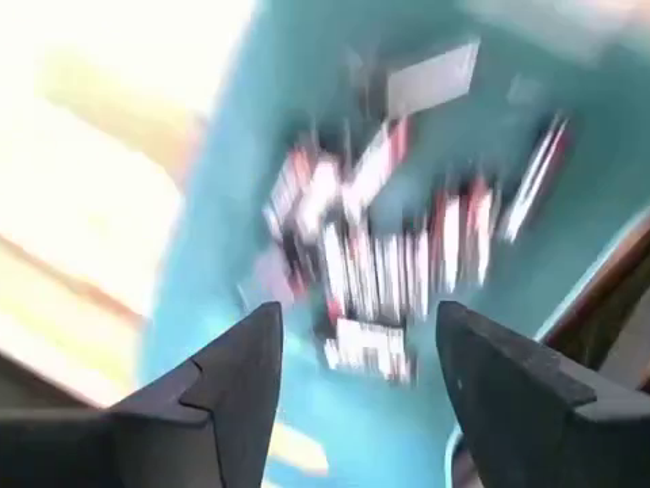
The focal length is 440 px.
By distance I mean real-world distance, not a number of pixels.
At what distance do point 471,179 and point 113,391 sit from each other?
0.863 feet

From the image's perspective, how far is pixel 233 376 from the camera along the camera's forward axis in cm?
6.7

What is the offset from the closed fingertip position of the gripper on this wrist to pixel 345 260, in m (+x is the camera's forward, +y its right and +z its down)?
(0.111, 0.000, -0.010)

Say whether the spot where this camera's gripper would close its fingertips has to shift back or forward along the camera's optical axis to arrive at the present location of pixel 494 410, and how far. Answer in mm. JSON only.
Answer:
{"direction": "back", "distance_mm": 32}

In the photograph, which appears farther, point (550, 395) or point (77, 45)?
point (77, 45)

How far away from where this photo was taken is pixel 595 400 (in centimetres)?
6.0

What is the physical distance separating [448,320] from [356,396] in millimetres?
174

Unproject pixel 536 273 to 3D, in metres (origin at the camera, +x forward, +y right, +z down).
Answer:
(0.203, 0.098, 0.014)

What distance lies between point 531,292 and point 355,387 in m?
0.109

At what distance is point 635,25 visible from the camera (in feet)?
0.525

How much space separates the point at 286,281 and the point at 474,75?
131 millimetres

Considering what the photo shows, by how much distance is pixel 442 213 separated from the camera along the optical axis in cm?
20.1

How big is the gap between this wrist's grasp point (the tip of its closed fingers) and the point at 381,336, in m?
0.131

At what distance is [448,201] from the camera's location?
0.650 ft

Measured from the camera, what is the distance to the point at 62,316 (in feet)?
0.899

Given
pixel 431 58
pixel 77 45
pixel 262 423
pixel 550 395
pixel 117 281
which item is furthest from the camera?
pixel 117 281

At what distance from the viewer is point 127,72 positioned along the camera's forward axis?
202 mm

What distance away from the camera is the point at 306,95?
0.191 metres

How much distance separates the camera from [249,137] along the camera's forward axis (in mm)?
204

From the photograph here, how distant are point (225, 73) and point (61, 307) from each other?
183 millimetres

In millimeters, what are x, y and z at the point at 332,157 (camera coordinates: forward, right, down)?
(200, 3, -39)

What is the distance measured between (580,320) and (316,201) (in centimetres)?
12.5

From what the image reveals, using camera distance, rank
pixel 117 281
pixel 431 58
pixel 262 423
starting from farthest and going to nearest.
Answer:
pixel 117 281 > pixel 431 58 > pixel 262 423

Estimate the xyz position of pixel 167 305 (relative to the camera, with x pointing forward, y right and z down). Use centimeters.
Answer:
(25.5, -9.2, 3.6)

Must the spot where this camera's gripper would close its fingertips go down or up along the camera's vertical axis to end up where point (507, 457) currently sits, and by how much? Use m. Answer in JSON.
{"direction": "down", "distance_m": 0.017}

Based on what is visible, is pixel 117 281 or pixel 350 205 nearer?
pixel 350 205

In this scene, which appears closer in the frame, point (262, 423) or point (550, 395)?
point (550, 395)
